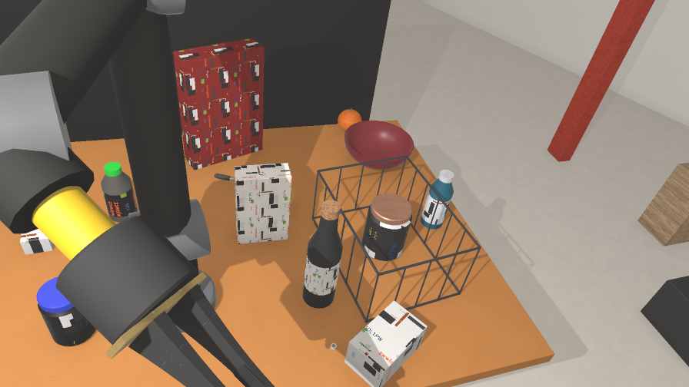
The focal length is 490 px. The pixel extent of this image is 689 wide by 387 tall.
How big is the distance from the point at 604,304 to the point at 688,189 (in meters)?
0.698

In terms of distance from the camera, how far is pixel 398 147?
1.293 meters

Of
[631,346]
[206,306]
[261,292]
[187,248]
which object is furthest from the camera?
[631,346]

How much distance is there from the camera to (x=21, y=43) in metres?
0.394

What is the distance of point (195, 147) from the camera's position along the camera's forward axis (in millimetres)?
1117

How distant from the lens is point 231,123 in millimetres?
1139

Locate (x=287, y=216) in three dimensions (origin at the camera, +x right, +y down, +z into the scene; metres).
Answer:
(-0.115, 0.045, 0.981)

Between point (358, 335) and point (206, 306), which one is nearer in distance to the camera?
point (206, 306)

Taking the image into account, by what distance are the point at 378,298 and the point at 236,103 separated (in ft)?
1.773

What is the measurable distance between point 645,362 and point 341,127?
149.9cm

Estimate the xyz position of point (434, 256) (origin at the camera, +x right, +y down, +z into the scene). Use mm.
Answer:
(191, 134, 1033)

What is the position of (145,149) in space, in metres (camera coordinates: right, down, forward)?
(-0.251, -0.056, 0.619)

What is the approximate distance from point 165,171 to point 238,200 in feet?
0.915

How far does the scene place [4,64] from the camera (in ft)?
1.244

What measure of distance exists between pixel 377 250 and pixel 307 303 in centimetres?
18.2

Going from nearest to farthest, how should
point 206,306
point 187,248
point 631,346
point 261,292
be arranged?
point 206,306 < point 187,248 < point 261,292 < point 631,346

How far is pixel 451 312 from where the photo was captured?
0.936m

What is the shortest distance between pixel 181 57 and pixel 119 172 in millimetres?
262

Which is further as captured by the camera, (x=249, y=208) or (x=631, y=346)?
(x=631, y=346)

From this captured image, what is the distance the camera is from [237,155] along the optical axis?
1.209 metres

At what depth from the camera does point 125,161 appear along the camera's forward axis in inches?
45.27

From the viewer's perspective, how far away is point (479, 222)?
233.4 cm

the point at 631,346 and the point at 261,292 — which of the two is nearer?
the point at 261,292
